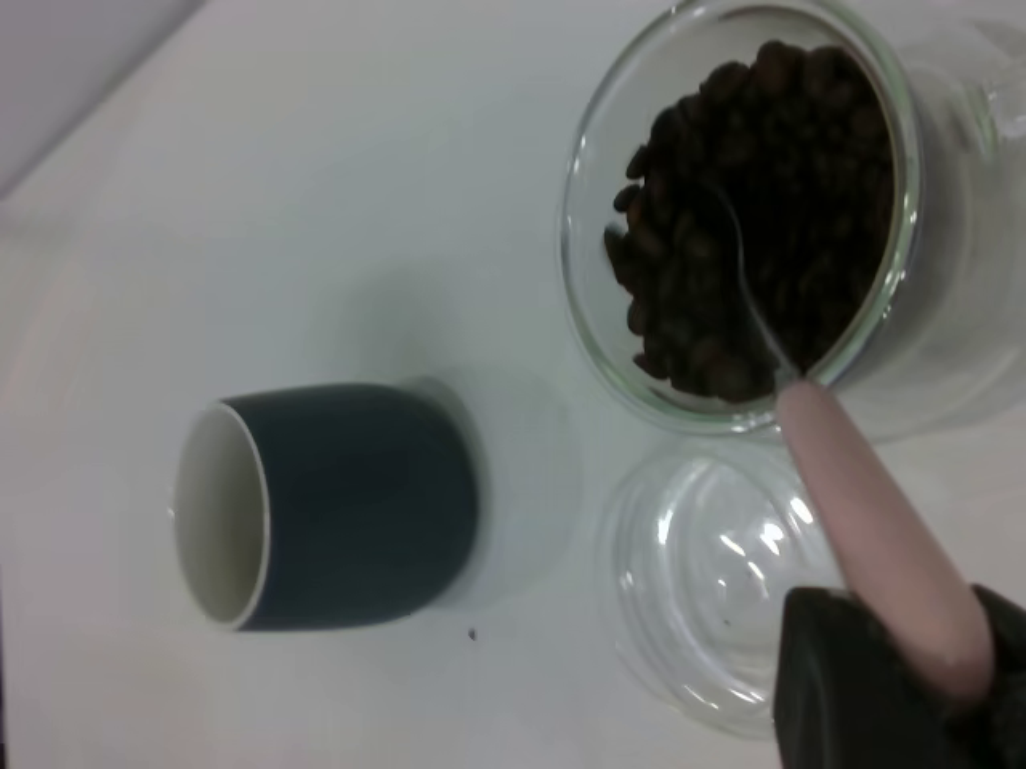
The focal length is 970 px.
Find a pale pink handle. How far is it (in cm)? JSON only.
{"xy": [895, 567], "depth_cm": 11.5}
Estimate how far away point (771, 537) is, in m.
0.27
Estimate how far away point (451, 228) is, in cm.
38.1
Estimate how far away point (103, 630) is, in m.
0.68
